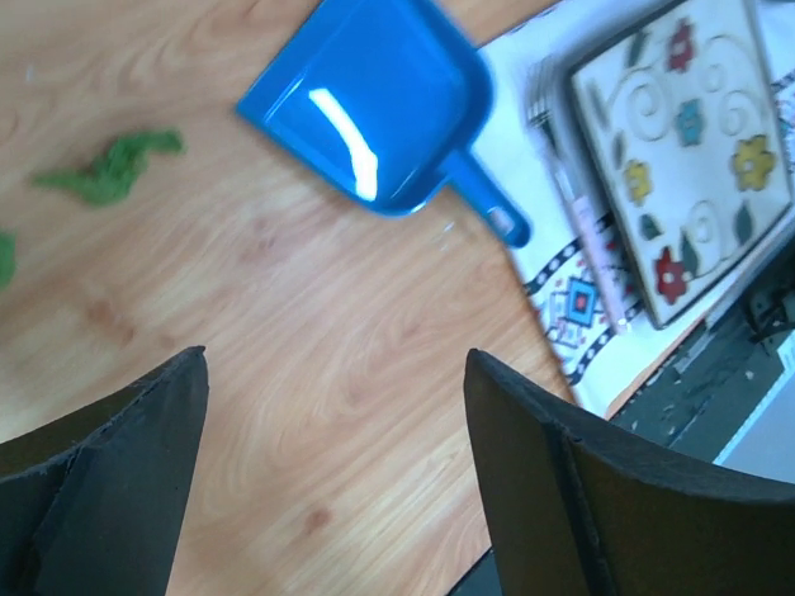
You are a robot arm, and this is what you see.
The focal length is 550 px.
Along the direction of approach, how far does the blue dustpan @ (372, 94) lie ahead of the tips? Looks like 211 mm.
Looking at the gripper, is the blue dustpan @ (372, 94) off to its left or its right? For the blue dustpan @ (372, 94), it's right.
